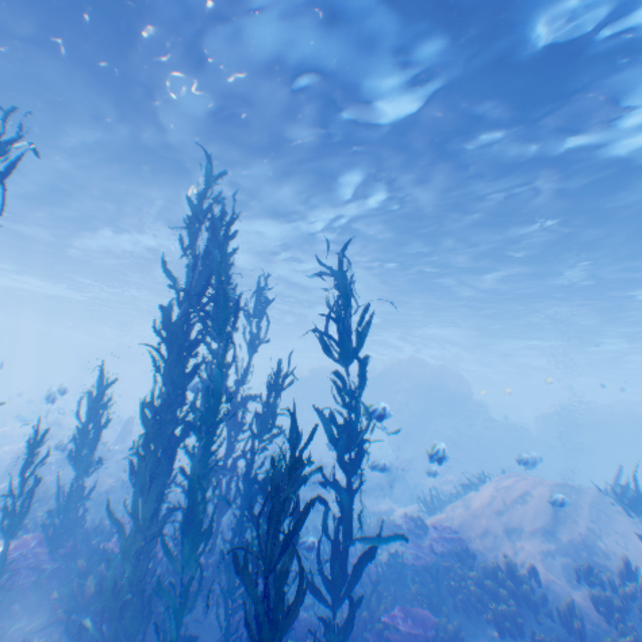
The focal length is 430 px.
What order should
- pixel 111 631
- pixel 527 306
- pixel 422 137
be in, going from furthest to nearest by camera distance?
pixel 527 306 → pixel 422 137 → pixel 111 631

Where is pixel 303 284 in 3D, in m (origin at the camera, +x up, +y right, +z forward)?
(2.46, -1.16, 27.86)

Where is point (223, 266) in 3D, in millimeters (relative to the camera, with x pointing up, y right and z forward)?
(968, -1703, 7457)

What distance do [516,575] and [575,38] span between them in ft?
38.0

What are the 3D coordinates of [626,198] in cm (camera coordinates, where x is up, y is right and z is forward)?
(417, 1021, 1443)

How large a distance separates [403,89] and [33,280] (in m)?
35.2

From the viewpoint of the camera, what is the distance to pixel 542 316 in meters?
29.4

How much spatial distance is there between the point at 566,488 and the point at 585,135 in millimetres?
9926

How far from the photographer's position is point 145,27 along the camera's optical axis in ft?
31.0

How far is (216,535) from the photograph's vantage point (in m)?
8.25

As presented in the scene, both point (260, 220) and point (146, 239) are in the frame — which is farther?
point (146, 239)

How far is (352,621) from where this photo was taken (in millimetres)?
6621

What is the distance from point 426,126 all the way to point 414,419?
958 inches

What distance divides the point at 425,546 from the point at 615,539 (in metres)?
4.69

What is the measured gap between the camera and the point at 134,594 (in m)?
6.82

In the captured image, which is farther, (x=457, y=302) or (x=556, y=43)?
(x=457, y=302)

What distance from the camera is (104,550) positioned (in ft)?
27.6

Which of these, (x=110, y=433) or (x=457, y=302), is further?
(x=110, y=433)

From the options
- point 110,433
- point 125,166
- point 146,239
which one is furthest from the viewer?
point 110,433

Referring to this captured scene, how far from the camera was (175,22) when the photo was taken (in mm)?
9238

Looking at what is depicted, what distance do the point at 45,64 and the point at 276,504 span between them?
1268cm

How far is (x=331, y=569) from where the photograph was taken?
6764 millimetres

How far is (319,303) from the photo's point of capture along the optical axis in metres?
32.1
